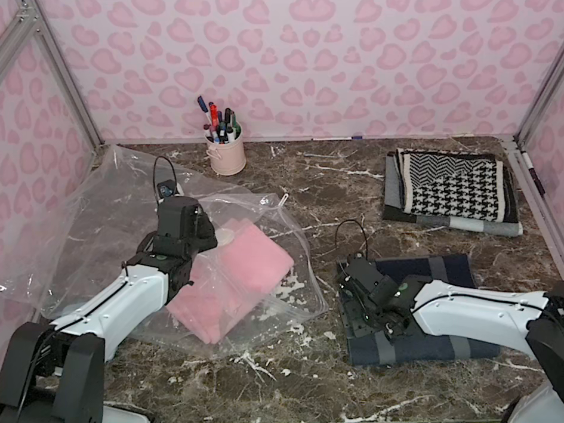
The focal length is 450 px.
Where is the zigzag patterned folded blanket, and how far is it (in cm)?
(412, 164), 108.9 cm
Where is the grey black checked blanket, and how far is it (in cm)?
(511, 225), 102.2 cm
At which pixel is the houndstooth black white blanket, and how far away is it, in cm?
(435, 182), 106.3 cm
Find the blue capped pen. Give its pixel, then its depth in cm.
(200, 102), 108.6 cm
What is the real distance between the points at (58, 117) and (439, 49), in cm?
94.6
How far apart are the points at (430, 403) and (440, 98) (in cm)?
73.5
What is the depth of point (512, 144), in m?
1.25
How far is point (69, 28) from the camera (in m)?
1.01
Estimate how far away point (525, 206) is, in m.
1.10
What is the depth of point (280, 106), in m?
1.19
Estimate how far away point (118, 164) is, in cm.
115.8
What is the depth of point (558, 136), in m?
1.13
